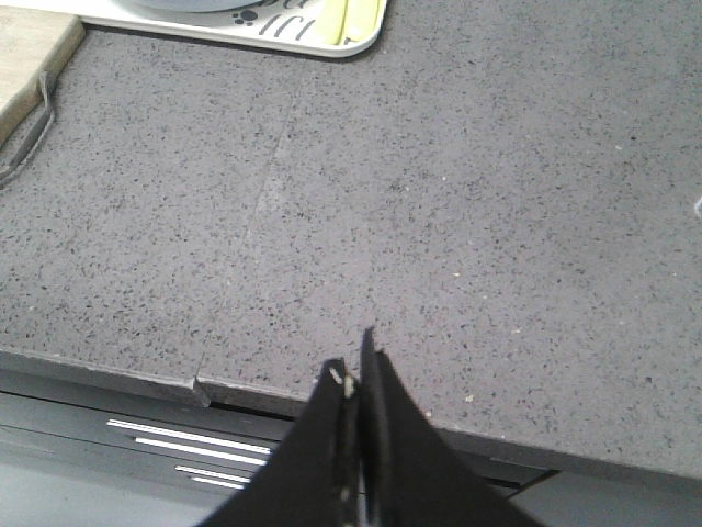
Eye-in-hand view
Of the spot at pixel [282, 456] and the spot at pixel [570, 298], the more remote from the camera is the spot at pixel [570, 298].
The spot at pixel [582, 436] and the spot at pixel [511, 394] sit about 3.7 cm from each other.
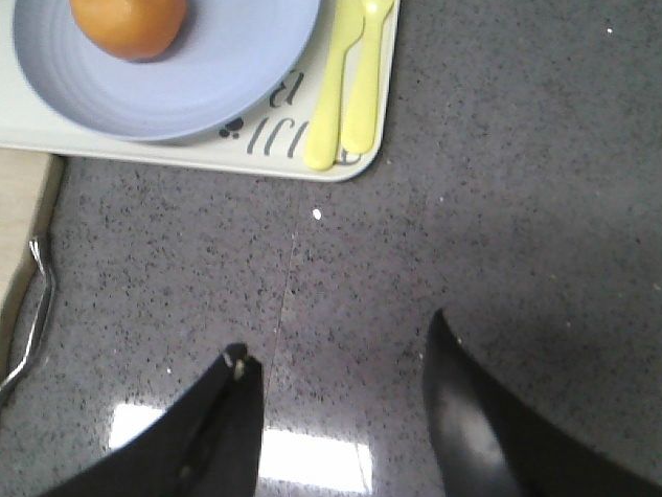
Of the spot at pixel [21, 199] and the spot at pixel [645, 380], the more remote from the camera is the spot at pixel [21, 199].
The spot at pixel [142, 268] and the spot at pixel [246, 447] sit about 28.2 cm from each other.
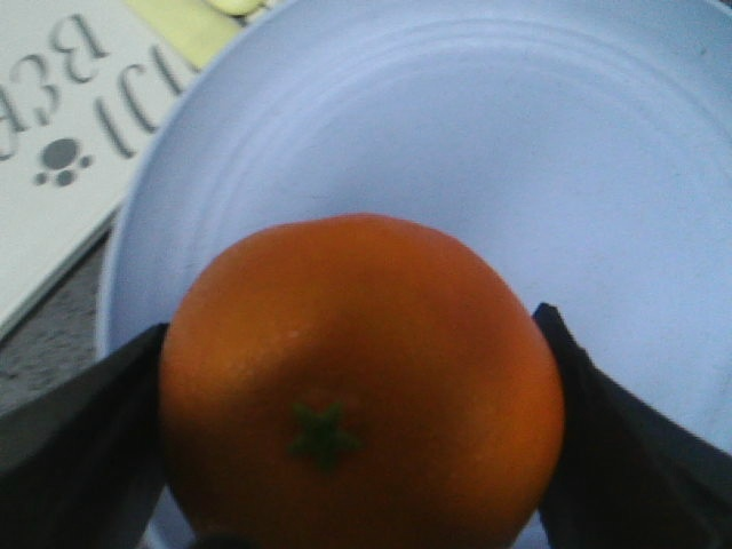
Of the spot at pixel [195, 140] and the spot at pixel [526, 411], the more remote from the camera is the spot at pixel [195, 140].
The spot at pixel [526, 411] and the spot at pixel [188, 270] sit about 13.0 cm from each other.
